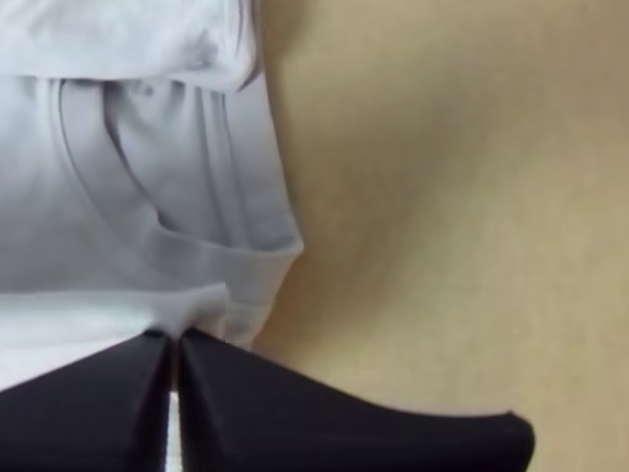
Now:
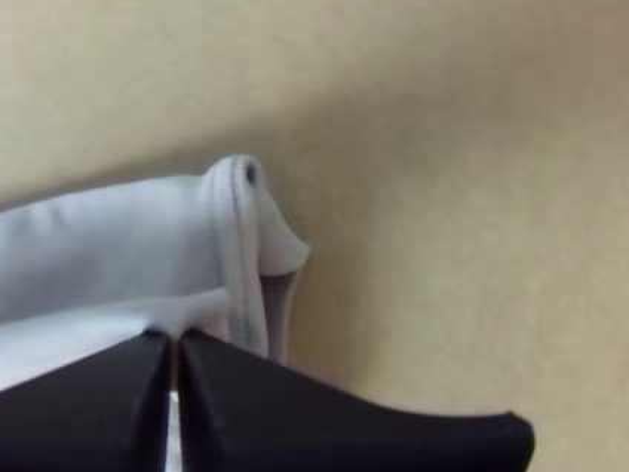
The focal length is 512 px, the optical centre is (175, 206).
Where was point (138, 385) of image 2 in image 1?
on the gripper
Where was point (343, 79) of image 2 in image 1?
out of view
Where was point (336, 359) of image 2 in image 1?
out of view
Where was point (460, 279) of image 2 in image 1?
out of view
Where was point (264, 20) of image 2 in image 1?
out of view
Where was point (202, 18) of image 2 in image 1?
out of view
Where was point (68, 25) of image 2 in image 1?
out of view
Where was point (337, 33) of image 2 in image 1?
out of view
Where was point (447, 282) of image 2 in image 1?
out of view
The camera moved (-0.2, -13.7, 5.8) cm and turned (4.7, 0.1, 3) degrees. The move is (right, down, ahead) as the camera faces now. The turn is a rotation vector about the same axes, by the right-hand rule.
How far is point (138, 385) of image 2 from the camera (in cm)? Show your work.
Match in image 1: it moves with the camera, so can't triangulate
Depth ~ 6.7 cm
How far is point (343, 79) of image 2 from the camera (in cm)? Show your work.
Match in image 1: out of view, so can't triangulate
Depth ~ 17.1 cm
